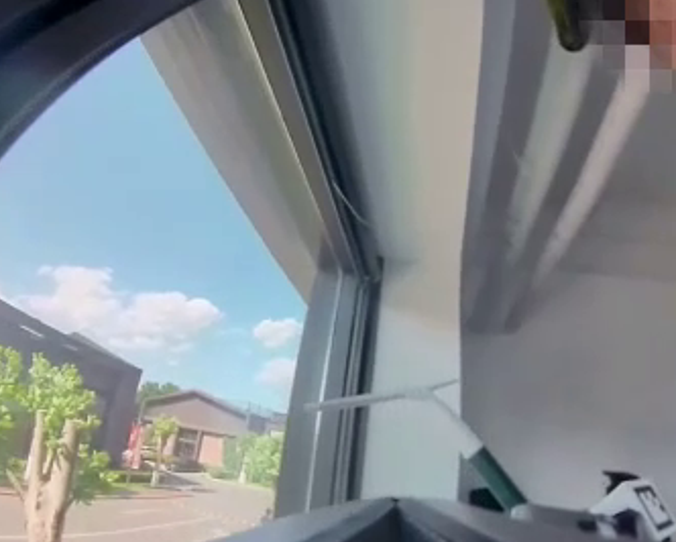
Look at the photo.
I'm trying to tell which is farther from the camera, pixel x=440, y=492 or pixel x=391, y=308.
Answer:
Pixel x=391, y=308
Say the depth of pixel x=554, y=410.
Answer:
123.0 cm
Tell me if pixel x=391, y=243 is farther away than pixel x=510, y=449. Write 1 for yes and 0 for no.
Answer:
0
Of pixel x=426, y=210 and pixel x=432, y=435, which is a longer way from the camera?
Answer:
Pixel x=426, y=210
